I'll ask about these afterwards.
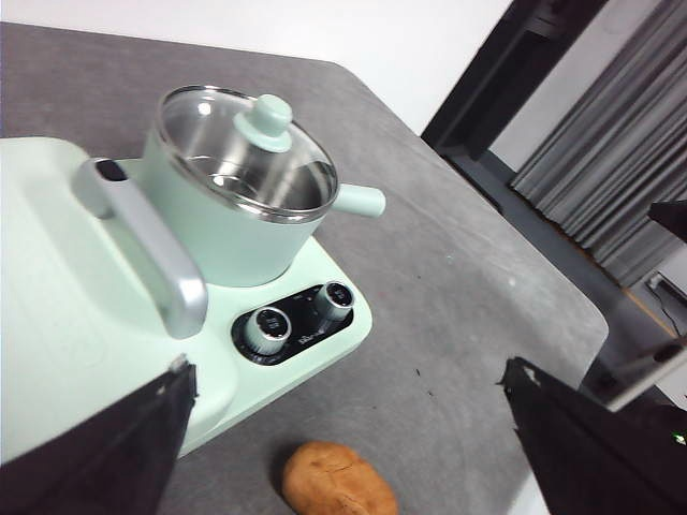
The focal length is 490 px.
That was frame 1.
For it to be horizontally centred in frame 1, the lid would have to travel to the right.
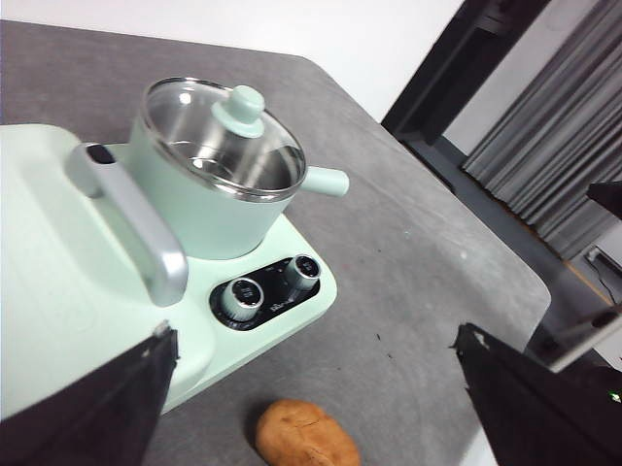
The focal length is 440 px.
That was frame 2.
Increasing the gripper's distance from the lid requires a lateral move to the right.
